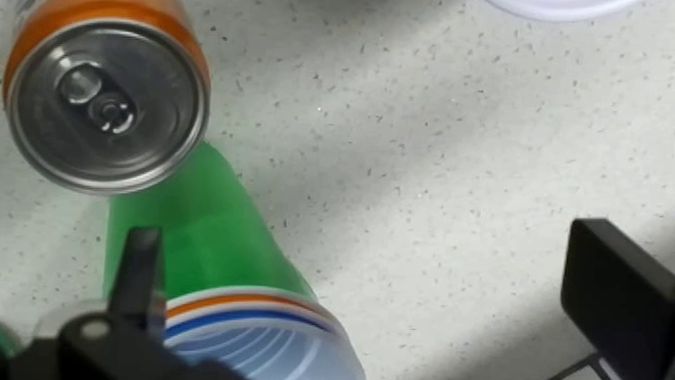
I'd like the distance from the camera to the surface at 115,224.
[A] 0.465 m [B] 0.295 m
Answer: [B]
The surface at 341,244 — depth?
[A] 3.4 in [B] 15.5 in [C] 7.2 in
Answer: [B]
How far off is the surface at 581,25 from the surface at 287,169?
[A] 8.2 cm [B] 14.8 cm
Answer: [B]
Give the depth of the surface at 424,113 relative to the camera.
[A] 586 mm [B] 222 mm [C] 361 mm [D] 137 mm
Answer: [C]
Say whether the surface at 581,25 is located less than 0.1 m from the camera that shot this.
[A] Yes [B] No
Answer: [B]
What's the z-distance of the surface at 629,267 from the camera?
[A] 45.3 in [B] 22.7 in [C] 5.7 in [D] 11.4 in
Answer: [C]
